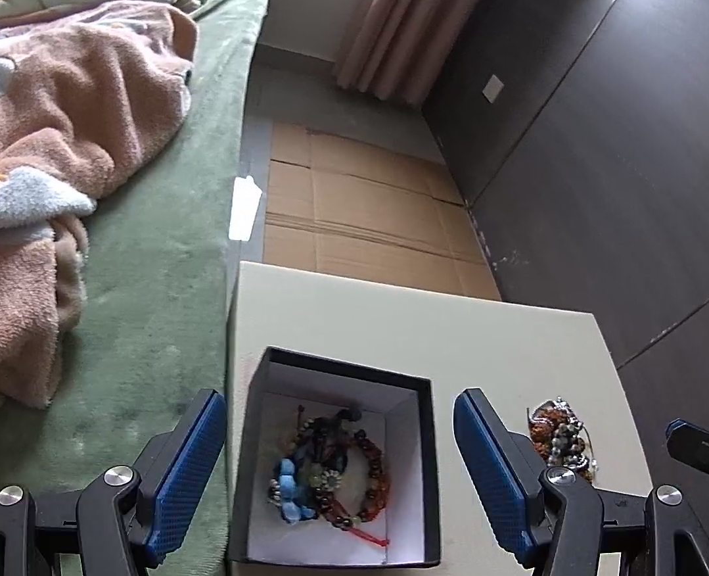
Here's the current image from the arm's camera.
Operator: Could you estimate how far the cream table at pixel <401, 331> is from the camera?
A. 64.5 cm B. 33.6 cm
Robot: B
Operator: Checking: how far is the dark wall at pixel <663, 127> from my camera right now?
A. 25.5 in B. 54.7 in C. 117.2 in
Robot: A
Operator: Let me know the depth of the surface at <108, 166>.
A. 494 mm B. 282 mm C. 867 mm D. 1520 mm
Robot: B
